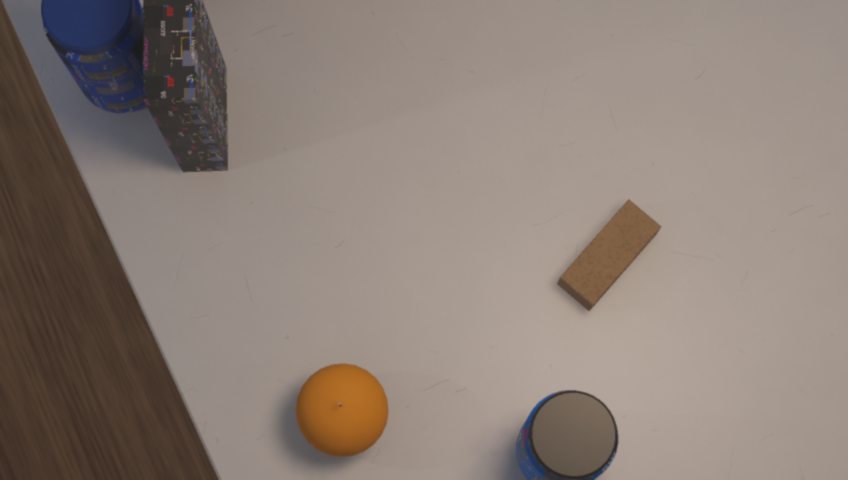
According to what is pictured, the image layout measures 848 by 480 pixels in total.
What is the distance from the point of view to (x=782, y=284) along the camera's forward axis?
1.292 metres

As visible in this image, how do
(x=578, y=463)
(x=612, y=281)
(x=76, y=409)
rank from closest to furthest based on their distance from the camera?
(x=578, y=463)
(x=612, y=281)
(x=76, y=409)

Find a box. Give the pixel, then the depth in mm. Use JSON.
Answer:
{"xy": [608, 255], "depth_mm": 1267}

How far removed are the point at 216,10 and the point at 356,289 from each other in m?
0.254

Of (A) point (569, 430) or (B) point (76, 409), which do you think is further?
(B) point (76, 409)

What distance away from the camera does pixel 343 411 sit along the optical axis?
3.956 feet

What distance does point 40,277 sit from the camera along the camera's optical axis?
1.953 metres

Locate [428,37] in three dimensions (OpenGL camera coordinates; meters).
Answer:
(0.004, 0.162, -1.334)

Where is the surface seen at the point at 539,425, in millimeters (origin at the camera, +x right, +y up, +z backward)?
(79, -127, -1144)

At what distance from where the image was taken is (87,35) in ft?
3.850

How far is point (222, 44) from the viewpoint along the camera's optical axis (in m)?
1.332

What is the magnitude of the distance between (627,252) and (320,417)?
26.5cm

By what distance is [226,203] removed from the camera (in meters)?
1.304

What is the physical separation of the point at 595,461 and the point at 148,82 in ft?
1.304

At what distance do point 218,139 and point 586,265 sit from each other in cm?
29.3

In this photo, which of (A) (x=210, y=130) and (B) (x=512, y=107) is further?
(B) (x=512, y=107)

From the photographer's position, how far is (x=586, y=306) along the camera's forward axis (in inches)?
50.31

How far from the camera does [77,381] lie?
192.7 centimetres
